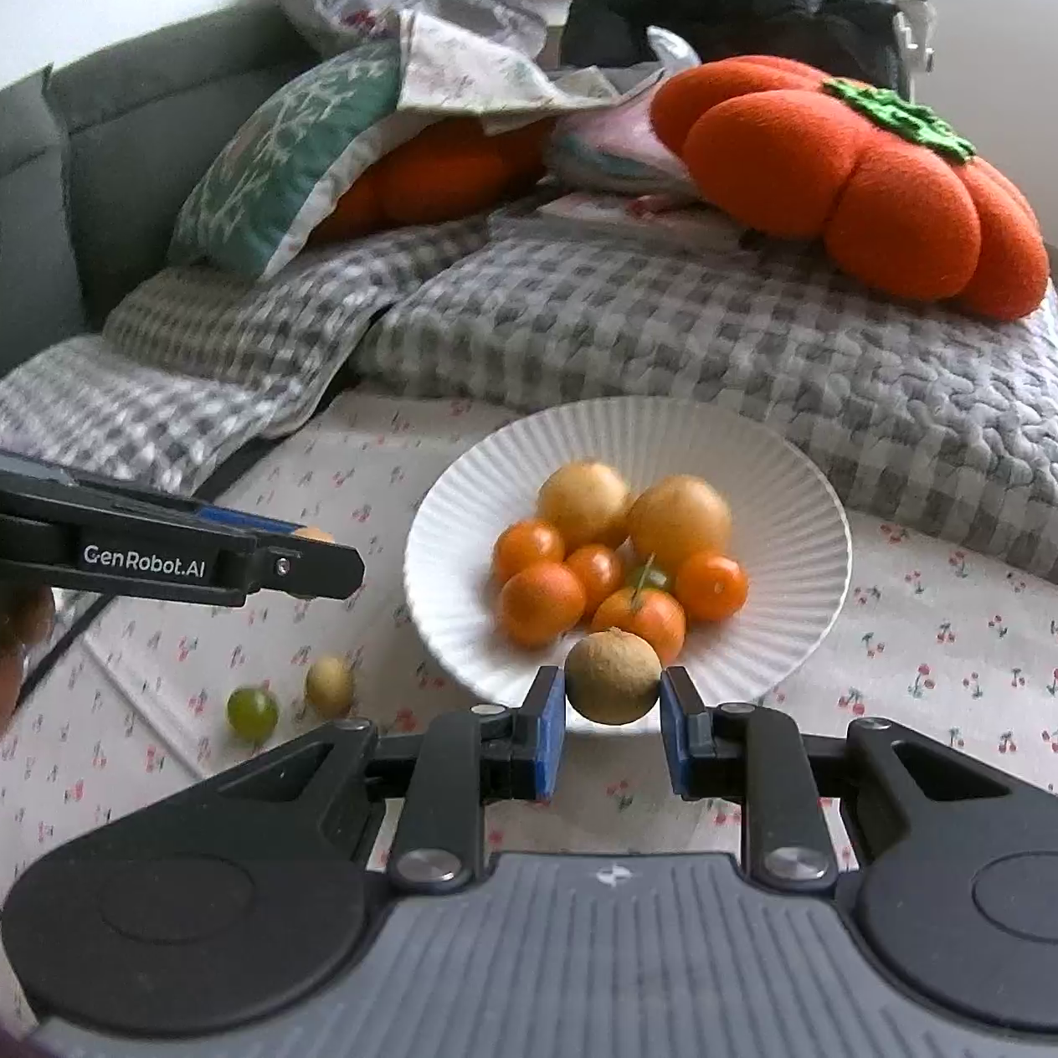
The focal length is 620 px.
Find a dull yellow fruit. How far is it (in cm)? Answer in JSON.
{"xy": [585, 496], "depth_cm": 30.3}
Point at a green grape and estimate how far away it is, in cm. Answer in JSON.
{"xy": [250, 711], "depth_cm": 25.5}
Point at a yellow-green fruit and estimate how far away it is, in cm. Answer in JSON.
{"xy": [330, 681], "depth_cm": 26.7}
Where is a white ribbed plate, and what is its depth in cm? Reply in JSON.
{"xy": [790, 526], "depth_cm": 30.1}
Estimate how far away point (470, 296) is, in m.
0.426
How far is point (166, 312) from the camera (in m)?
0.549
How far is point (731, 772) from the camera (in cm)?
9.6
